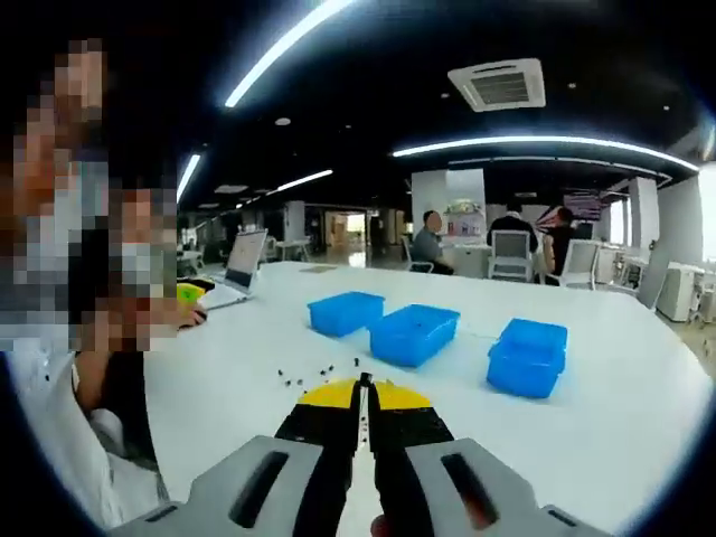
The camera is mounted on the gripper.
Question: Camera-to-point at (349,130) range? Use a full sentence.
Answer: The camera is separated from the point at (349,130) by 3.190 metres.

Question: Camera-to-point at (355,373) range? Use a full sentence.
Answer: The camera is separated from the point at (355,373) by 0.363 metres.

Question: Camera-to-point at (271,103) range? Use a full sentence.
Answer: The camera is separated from the point at (271,103) by 2.243 metres.

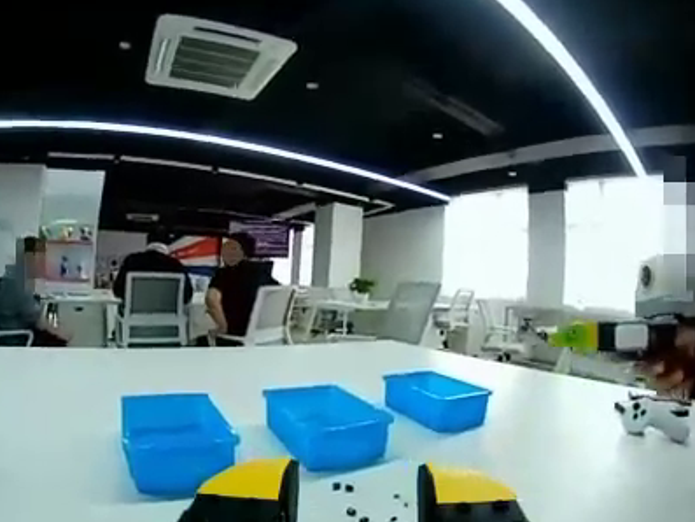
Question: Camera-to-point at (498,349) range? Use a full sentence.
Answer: The camera is separated from the point at (498,349) by 4.060 metres.

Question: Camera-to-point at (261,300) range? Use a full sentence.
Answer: The camera is separated from the point at (261,300) by 2.346 metres.

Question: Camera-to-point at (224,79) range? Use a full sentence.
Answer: The camera is separated from the point at (224,79) by 2.487 metres.

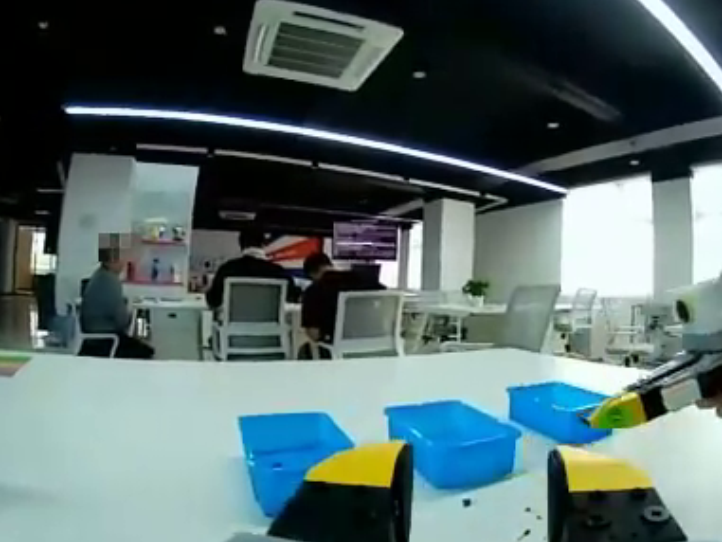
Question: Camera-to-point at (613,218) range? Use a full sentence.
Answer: The camera is separated from the point at (613,218) by 4.313 metres.

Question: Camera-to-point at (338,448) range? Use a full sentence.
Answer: The camera is separated from the point at (338,448) by 0.469 metres.

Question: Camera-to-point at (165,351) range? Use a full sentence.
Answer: The camera is separated from the point at (165,351) by 2.844 metres.

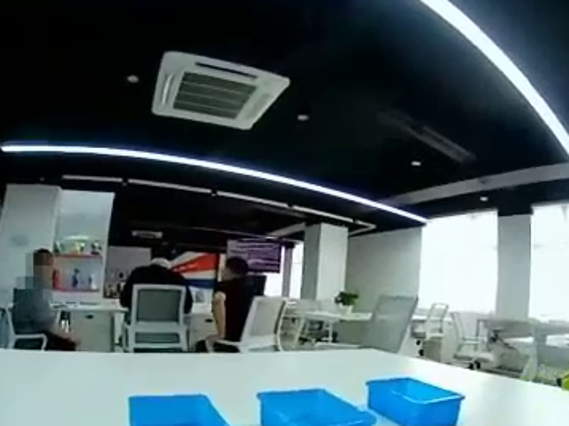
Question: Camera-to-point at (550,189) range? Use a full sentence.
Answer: The camera is separated from the point at (550,189) by 3.477 metres.

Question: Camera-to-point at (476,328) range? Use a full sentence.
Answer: The camera is separated from the point at (476,328) by 3.900 metres.

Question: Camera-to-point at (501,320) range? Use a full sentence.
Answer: The camera is separated from the point at (501,320) by 3.630 metres.

